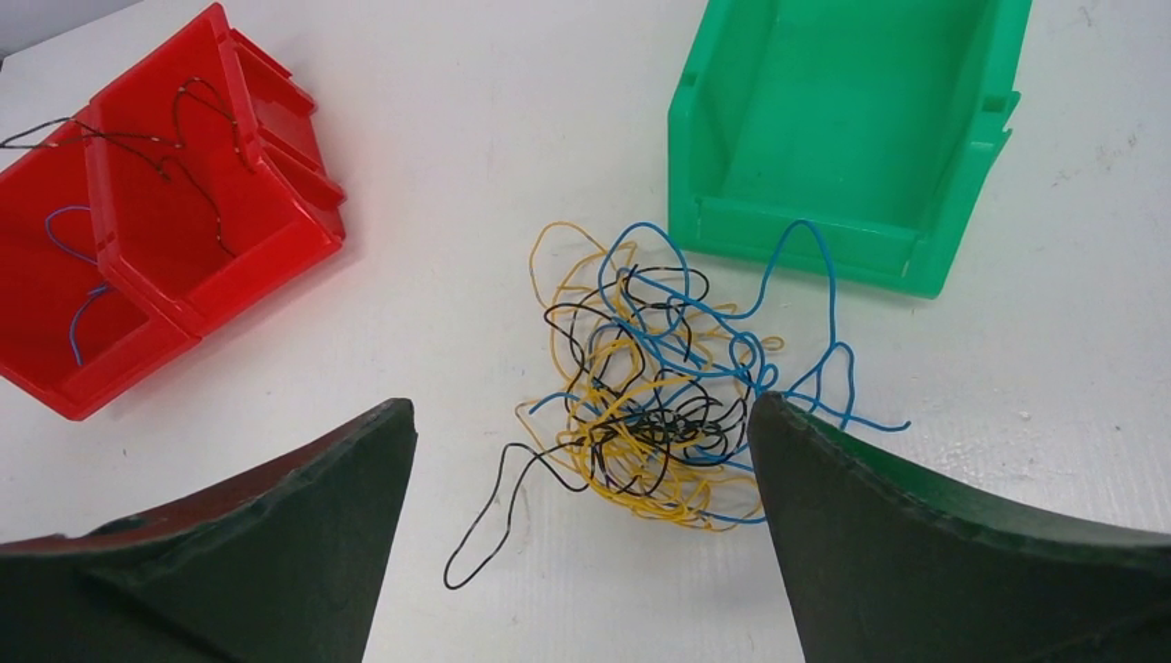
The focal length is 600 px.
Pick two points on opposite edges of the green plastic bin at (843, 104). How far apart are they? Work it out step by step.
Real size ≈ 12.1 cm
Opposite edges: (679, 89), (998, 152)
Apparent size = √((998 - 679)² + (152 - 89)²) = 325 px
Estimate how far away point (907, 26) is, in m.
0.305
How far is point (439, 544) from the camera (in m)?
0.325
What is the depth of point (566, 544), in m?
0.302
